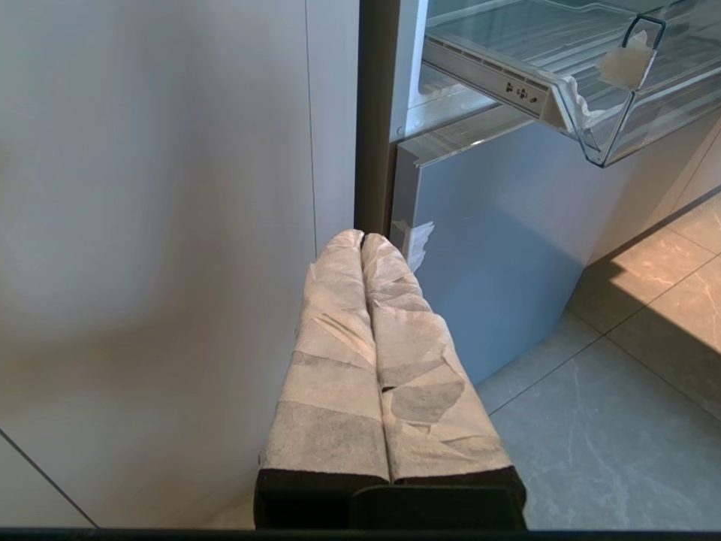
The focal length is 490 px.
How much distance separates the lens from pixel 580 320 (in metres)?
1.472

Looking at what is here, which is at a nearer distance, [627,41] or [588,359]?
[627,41]

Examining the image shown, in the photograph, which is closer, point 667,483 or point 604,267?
point 667,483

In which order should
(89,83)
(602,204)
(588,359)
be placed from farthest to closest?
1. (588,359)
2. (602,204)
3. (89,83)

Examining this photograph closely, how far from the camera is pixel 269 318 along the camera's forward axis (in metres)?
0.749

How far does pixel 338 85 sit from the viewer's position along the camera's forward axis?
0.565m

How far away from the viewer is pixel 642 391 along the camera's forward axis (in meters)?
1.322

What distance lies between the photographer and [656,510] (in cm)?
111.2

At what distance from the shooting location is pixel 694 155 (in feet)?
4.820

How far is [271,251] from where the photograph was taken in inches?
26.09

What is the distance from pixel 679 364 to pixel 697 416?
15.3 cm

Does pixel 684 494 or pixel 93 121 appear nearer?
pixel 93 121

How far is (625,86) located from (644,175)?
0.994 m

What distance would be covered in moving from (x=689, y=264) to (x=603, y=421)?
2.301 ft

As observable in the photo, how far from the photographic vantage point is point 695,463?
119.5 centimetres

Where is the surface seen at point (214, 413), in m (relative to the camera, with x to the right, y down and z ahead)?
(-0.247, 0.240, 0.813)

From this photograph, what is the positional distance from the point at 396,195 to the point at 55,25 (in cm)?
43.3

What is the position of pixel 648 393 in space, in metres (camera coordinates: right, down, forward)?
(0.726, 0.311, 1.316)

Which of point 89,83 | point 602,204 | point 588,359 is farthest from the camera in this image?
point 588,359

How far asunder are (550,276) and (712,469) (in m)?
0.589

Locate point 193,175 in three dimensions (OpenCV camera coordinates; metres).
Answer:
(-0.180, -0.103, 0.517)

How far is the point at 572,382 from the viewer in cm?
132.8

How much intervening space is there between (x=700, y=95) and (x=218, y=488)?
3.333 feet
